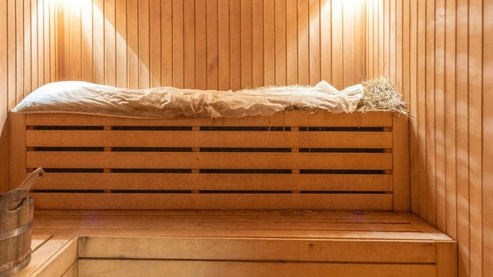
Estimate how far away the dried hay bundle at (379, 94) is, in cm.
289.8
